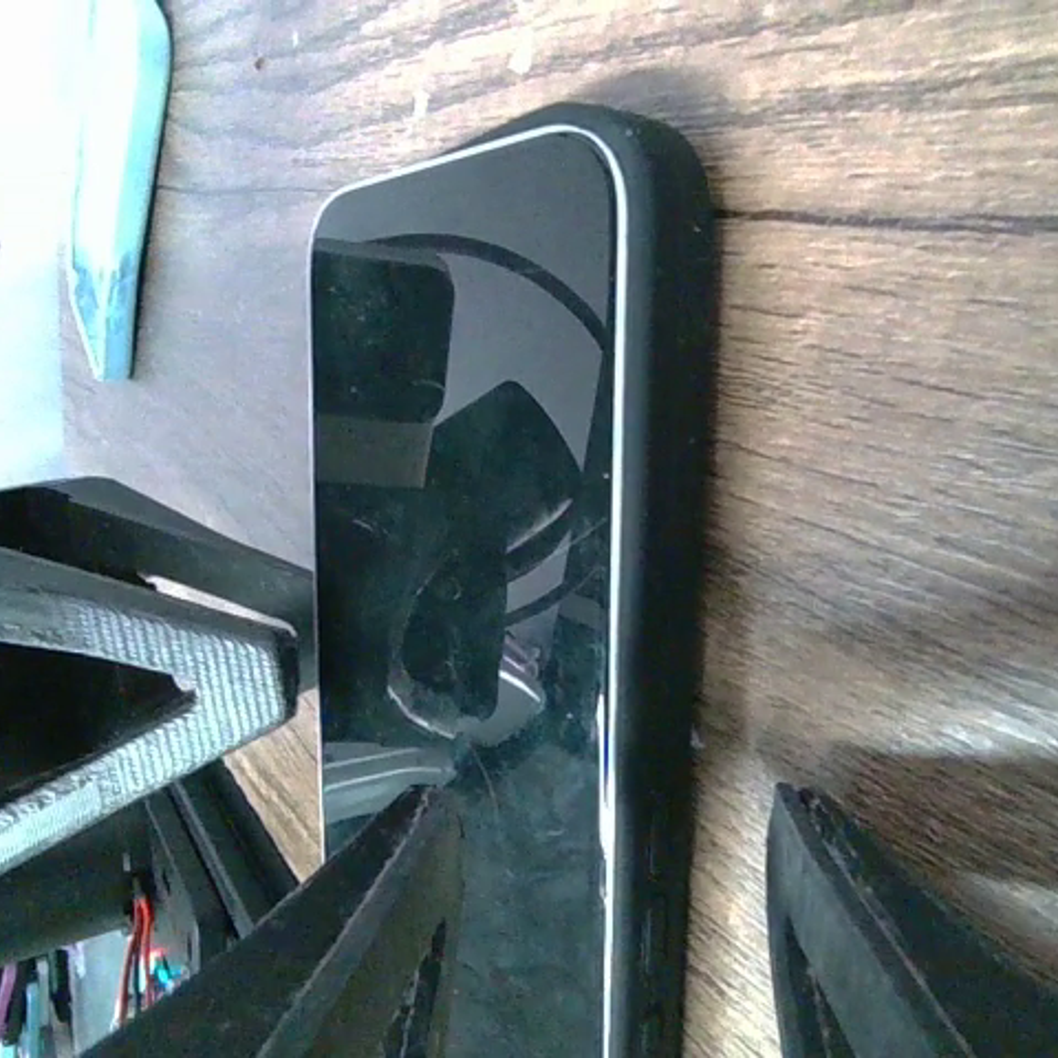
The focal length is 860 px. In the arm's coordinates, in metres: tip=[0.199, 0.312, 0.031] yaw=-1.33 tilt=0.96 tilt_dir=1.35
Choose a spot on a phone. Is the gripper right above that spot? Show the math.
Phone: at (512, 292)
Where the gripper would land: (686, 815)
Error right in the picture: about -0.022 m
Error up in the picture: about 0.063 m
Picture right, in the arm's axes = (cos(yaw), sin(yaw)) = (cos(-1.33), sin(-1.33)) = (0.238, -0.971)
Picture up, in the arm's axes = (-sin(yaw), cos(yaw)) = (0.971, 0.238)
Move = error right * picture right + error up * picture up = -0.022 * (0.238, -0.971) + 0.063 * (0.971, 0.238) = (0.056, 0.036) m
Goal = tip + move = (0.199, 0.312) + (0.056, 0.036) = (0.255, 0.348) m
Length of the move = sqrt(0.056^2 + 0.036^2) = 0.067 m
Lined up (within 0.02 m)? 0.067 >= 0.02, so no
